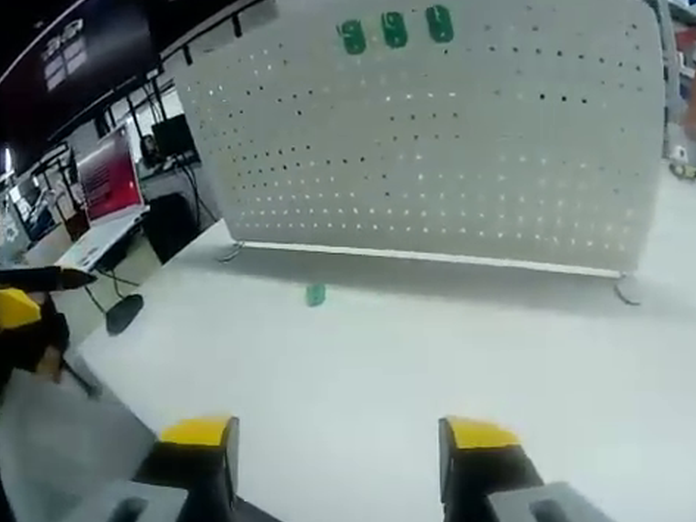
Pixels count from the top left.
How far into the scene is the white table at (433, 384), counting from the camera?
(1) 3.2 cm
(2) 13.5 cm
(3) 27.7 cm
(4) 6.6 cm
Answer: 3
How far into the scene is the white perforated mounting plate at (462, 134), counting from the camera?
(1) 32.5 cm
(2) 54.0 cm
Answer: 1
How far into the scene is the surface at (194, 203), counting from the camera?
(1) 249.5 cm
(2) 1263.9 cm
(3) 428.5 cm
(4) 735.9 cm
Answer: 1
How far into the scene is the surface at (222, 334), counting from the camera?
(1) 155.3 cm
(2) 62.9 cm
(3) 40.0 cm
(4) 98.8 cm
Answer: 3
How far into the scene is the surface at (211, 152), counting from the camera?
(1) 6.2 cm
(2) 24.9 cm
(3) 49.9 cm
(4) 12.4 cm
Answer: 3
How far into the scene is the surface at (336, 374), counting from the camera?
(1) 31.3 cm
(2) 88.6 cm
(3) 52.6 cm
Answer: 1
